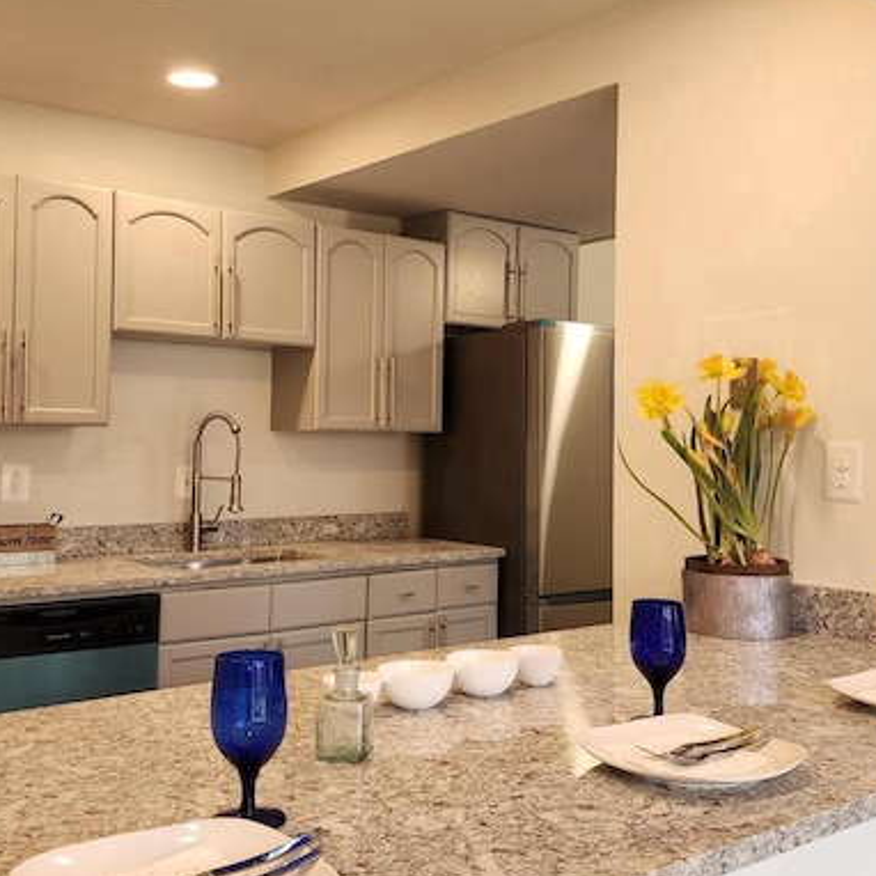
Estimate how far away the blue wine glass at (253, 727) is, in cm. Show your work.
Edges: (249, 648), (248, 819)
Physical size ≈ 17.4 cm
Apparent size = √((249 - 248)² + (819 - 648)²) = 171 px
Focal length ≈ 1100 px
Depth = focal length × physical size / apparent size = 1100 × 17.4 / 171 = 111.9 cm
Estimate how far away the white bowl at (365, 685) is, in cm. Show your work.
Edges: (322, 683), (382, 687)
Physical size ≈ 9.0 cm
Apparent size = √((382 - 322)² + (687 - 683)²) = 60 px
Depth = focal length × physical size / apparent size = 1100 × 9.0 / 60 = 165.0 cm
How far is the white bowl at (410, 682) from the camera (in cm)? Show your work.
Edges: (377, 673), (454, 673)
Physical size ≈ 11.3 cm
Apparent size = 454 - 377 = 77 px
Depth = focal length × physical size / apparent size = 1100 × 11.3 / 77 = 161.4 cm
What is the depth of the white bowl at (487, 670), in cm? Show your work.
Edges: (447, 660), (518, 660)
Physical size ≈ 11.1 cm
Apparent size = 518 - 447 = 71 px
Depth = focal length × physical size / apparent size = 1100 × 11.1 / 71 = 172.0 cm
